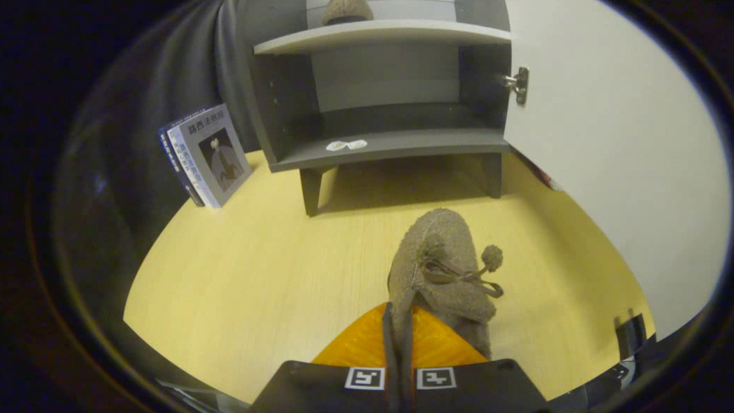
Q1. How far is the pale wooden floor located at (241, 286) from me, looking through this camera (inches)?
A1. roughly 11.6 in

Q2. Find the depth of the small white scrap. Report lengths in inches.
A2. roughly 12.6 in

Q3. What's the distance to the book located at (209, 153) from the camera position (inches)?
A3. roughly 17.0 in

